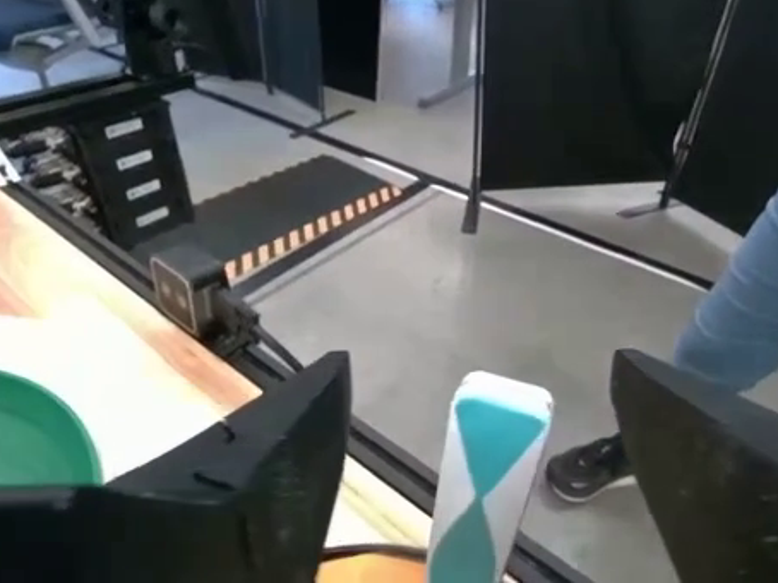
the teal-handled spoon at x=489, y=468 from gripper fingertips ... 29 millimetres
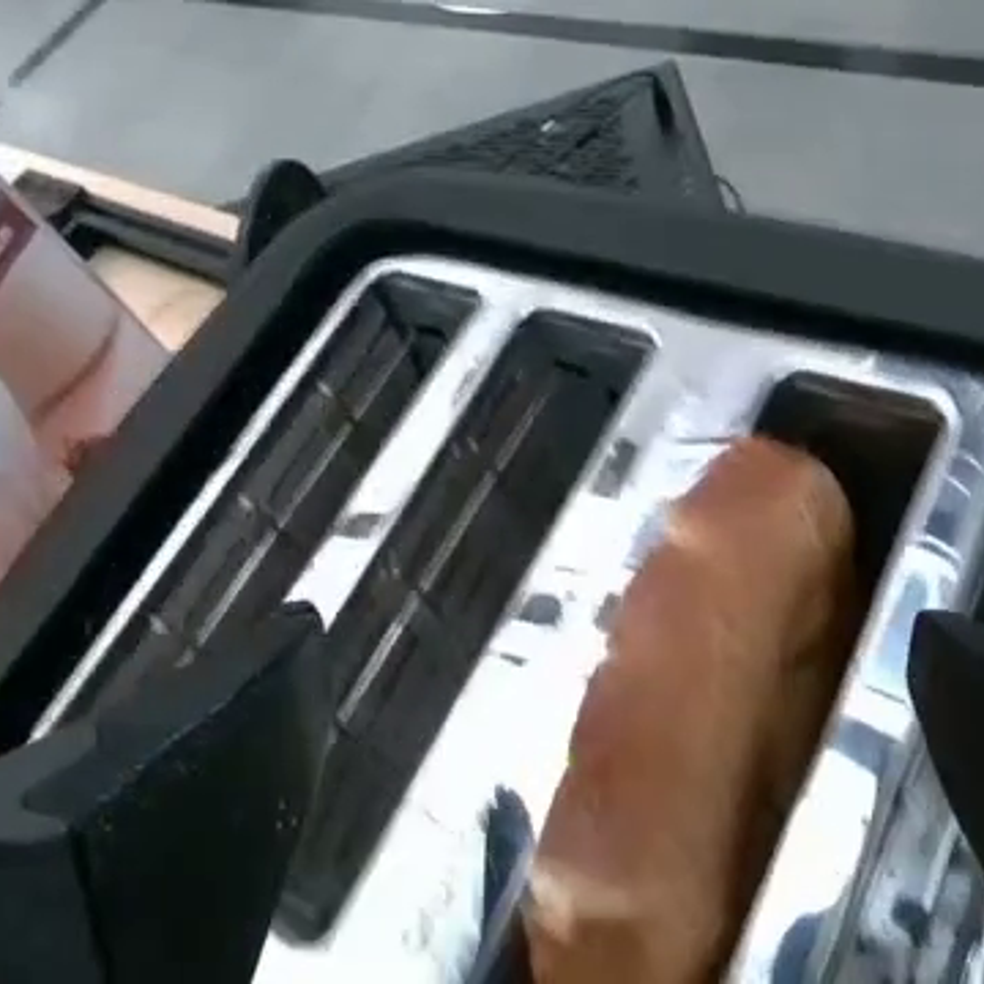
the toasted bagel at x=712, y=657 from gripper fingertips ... 18 millimetres
